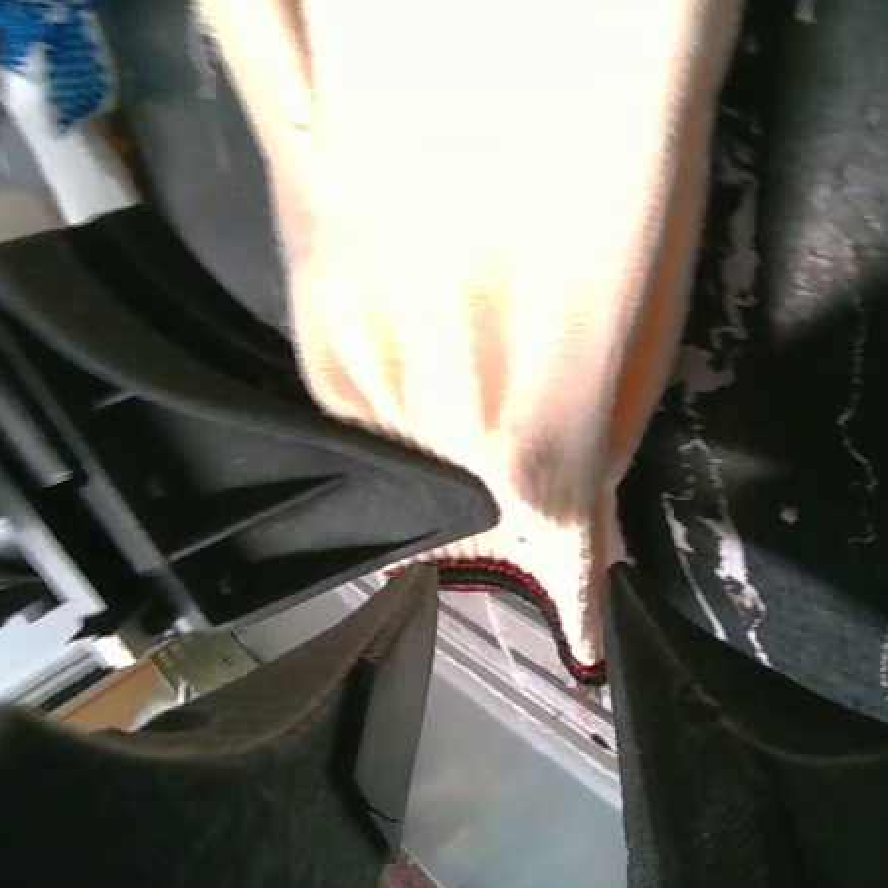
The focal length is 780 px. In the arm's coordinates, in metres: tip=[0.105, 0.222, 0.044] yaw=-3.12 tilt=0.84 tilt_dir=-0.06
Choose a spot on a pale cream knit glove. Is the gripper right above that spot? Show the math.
Pale cream knit glove: pixel (485, 161)
Going straight down, the gripper lands at: (568, 545)
Error right in the picture ≈ -0.028 m
Error up in the picture ≈ 0.068 m
Picture right, in the arm's axes = (cos(yaw), sin(yaw)) = (cos(-3.12), sin(-3.12)) = (-1.000, -0.022)
Picture up, in the arm's axes = (-sin(yaw), cos(yaw)) = (0.022, -1.000)
Move = error right × picture right + error up × picture up = -0.028 × (-1.000, -0.022) + 0.068 × (0.022, -1.000) = (0.029, -0.067) m
Goal = tip + move = (0.105, 0.222) + (0.029, -0.067) = (0.134, 0.155) m
Length of the move = √(0.029² + (-0.067)²) = 0.073 m
Lined up (within 0.02 m)? 0.073 ≥ 0.02, so no
